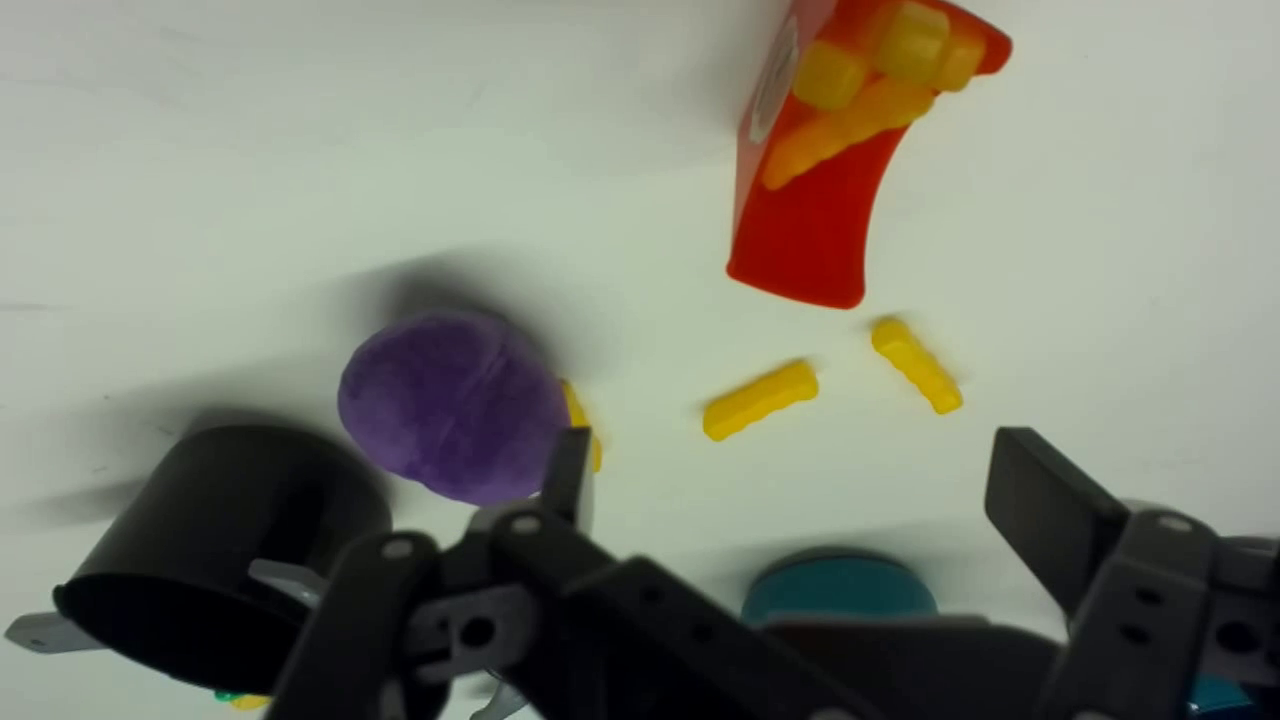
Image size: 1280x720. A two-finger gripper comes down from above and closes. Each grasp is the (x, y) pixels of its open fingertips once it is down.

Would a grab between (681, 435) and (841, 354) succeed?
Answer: Yes

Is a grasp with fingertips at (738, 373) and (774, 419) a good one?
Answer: Yes

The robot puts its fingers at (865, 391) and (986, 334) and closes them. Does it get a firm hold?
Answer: Yes

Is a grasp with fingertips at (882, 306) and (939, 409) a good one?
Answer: Yes

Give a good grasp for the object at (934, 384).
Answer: [[881, 379], [956, 338]]

